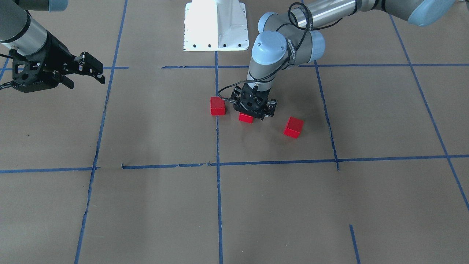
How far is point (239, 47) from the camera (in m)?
1.025
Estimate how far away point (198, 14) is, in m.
1.006
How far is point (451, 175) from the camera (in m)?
0.853
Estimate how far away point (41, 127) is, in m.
0.857
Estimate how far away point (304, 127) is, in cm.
90.4
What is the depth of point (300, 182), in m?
0.822
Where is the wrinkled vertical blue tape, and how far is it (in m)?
(318, 79), 0.997 m
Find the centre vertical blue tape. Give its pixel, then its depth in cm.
(220, 211), 77.6 cm
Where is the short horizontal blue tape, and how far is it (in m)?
(70, 168), 0.809 m
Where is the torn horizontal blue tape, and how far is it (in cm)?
(150, 166), 82.0 cm
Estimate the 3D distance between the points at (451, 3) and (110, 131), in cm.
108.4
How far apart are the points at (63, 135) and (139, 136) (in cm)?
25.1
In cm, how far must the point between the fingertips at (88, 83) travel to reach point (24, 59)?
18.1
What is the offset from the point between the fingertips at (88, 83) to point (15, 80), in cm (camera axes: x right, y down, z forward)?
-3.8, 3.0, -18.1
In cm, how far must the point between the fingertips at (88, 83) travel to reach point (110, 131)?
22.9
